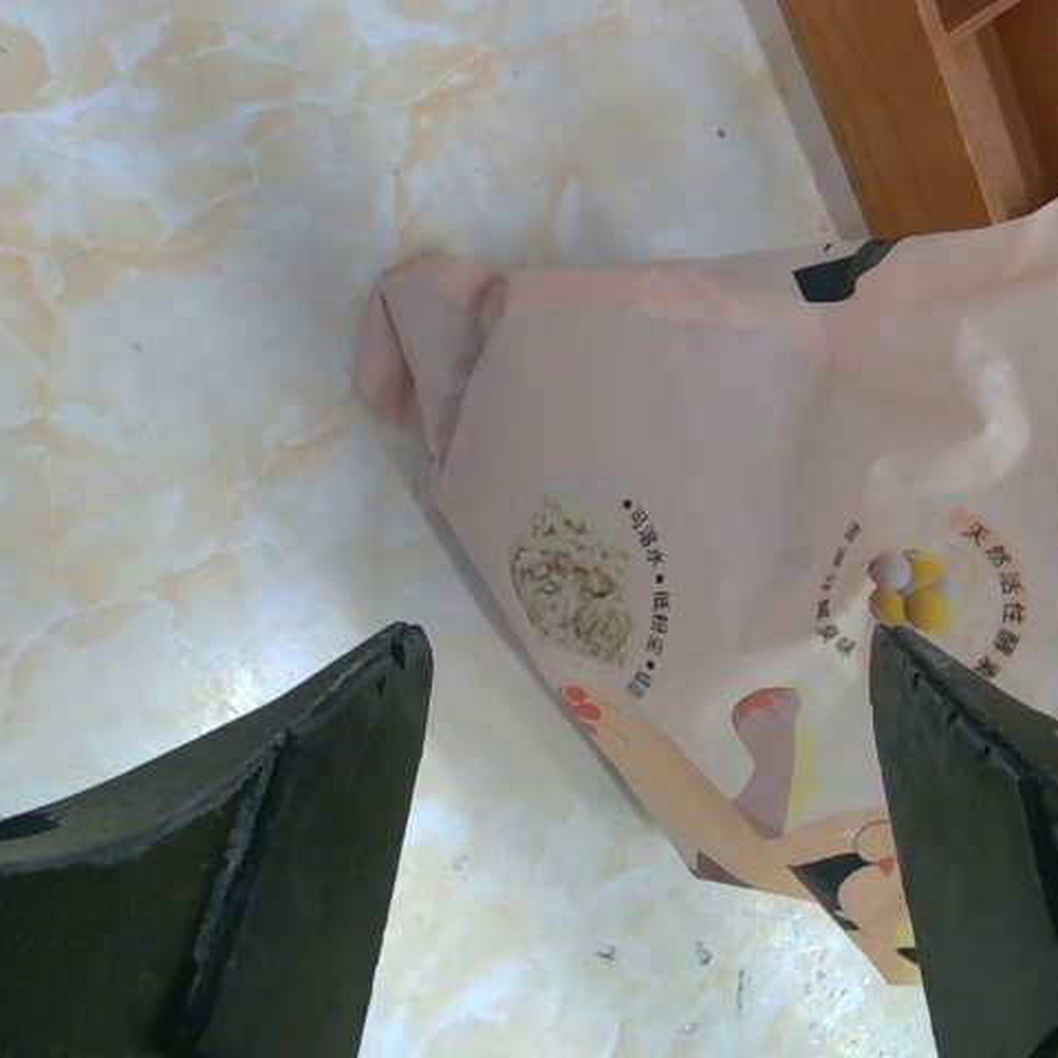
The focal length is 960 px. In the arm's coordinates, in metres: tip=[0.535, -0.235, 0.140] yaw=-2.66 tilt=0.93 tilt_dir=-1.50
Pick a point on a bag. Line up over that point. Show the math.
Bag: pixel (1021, 488)
Going straight down, the gripper lands at: (506, 606)
Gap right in the image ≈ 0.053 m
Gap up in the image ≈ 0.025 m
Image right, in the arm's axes = (cos(yaw), sin(yaw)) = (cos(-2.66), sin(-2.66)) = (-0.886, -0.463)
Image up, in the arm's axes = (-sin(yaw), cos(yaw)) = (0.463, -0.886)
Move = gap right · image right + gap up · image up = 0.053 · (-0.886, -0.463) + 0.025 · (0.463, -0.886) = (-0.035, -0.047) m
New position = tip + move = (0.535, -0.235) + (-0.035, -0.047) = (0.500, -0.282) m
Distance to move = √((-0.035)² + (-0.047)²) = 0.059 m
Lined up already (within 0.02 m)? 0.059 ≥ 0.02, so no
